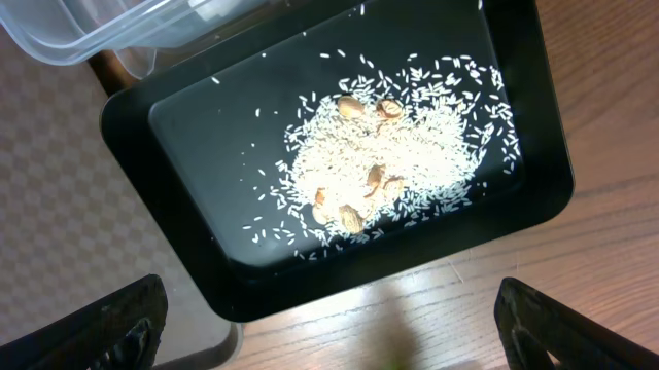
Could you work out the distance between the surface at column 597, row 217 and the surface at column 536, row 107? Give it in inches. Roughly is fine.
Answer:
About 5 inches.
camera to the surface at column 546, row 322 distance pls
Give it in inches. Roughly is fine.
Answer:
About 3 inches.
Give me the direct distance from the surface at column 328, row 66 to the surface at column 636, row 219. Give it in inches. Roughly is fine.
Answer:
About 11 inches.
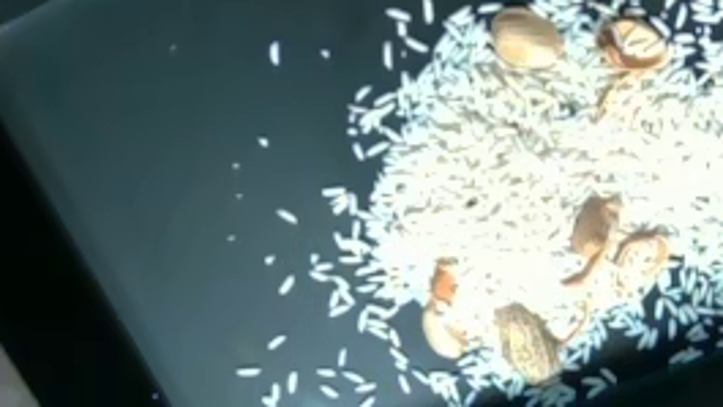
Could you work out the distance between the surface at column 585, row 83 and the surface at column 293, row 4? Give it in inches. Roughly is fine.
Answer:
About 3 inches.
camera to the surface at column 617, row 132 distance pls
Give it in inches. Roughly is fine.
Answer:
About 9 inches.
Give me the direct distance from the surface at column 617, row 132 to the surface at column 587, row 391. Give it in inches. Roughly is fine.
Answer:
About 3 inches.
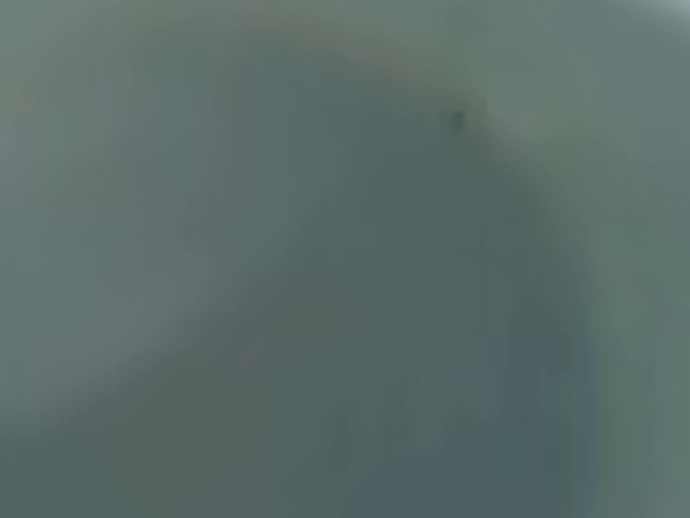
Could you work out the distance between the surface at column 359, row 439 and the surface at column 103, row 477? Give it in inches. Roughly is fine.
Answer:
About 1 inch.
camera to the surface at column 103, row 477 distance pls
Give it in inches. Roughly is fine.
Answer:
About 5 inches.
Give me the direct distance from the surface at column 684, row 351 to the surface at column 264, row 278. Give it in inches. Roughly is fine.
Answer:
About 2 inches.
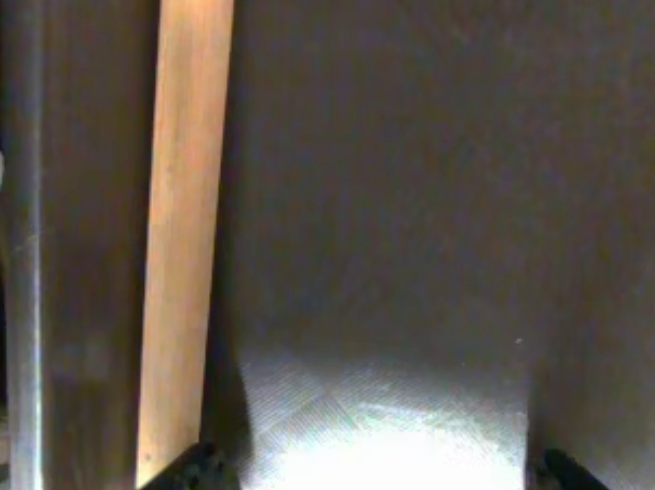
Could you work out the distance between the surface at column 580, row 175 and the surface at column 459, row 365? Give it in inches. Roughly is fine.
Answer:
About 1 inch.
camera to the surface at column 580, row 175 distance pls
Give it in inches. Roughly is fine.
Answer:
About 3 inches.
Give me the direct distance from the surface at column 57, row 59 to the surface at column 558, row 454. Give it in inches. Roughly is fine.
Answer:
About 3 inches.
